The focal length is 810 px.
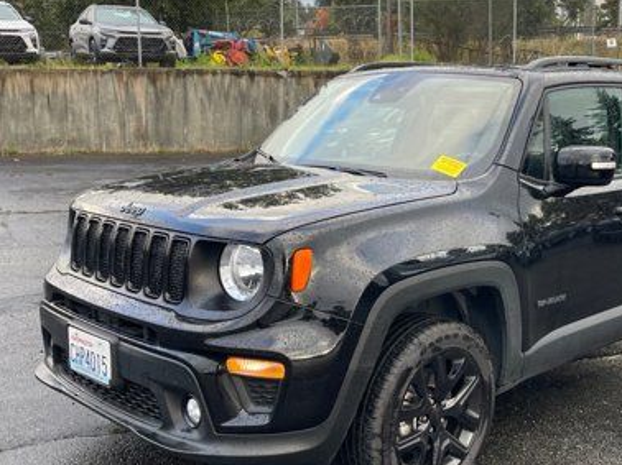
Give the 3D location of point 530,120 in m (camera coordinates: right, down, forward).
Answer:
(1.02, -0.52, 3.69)

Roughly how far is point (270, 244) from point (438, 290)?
0.73 metres

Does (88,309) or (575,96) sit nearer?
(88,309)

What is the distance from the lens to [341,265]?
2.92m

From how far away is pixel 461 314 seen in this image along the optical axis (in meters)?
3.48

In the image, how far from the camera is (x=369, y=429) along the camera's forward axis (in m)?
3.04

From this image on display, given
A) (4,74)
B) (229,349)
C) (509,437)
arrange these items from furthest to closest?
1. (4,74)
2. (509,437)
3. (229,349)

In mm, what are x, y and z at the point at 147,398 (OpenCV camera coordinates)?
(-605, 620, 3100)

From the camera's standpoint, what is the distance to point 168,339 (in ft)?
9.64

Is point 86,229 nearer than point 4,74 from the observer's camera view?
Yes

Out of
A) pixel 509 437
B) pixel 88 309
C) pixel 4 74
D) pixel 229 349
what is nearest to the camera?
pixel 229 349

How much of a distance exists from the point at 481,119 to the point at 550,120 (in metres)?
0.35

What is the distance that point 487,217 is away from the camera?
3396 millimetres

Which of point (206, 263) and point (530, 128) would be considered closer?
point (206, 263)

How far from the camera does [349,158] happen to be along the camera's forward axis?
394 cm

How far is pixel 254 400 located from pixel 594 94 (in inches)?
97.5

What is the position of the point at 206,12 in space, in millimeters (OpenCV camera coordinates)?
(-2790, -5952, 22253)

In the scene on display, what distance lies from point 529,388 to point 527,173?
5.26 ft

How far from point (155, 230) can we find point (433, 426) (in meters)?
1.35

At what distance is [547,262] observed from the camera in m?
3.61

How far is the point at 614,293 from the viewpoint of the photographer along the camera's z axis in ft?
13.3

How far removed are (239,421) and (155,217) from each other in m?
0.85

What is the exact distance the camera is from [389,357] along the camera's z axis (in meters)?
3.10
